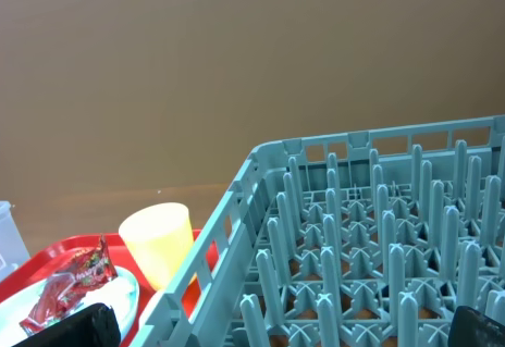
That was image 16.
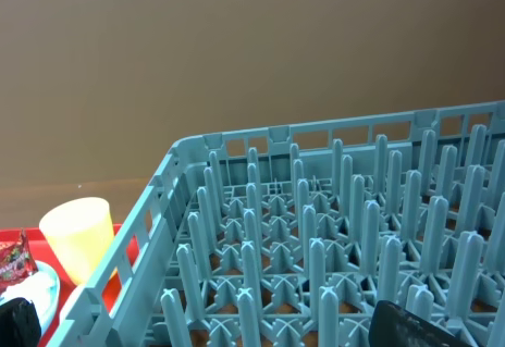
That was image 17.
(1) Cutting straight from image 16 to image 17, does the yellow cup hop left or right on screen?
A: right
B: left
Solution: B: left
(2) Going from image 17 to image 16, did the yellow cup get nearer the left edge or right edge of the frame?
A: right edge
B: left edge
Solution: A: right edge
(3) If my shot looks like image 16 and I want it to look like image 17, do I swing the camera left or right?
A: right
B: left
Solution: A: right
